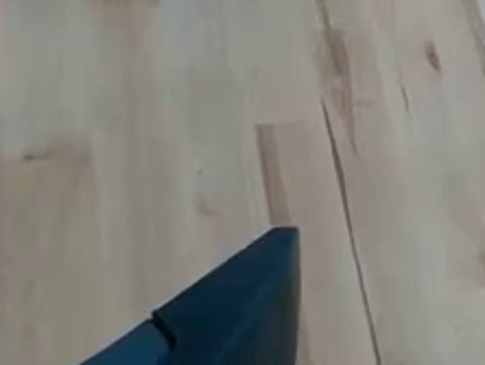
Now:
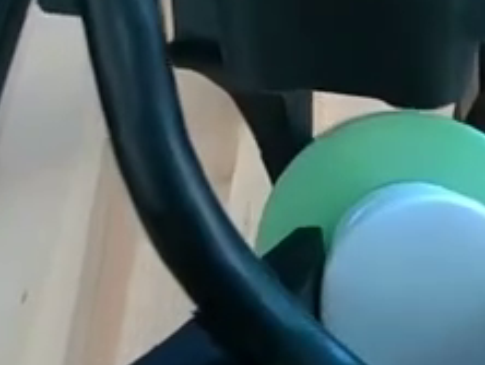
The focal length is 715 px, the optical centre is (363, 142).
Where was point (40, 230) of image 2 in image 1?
out of view
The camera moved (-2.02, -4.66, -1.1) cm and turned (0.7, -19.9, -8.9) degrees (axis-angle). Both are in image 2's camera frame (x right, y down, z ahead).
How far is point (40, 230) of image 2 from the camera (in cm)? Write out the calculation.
Same point in image 1: out of view, so can't triangulate
Depth ≈ 38.4 cm
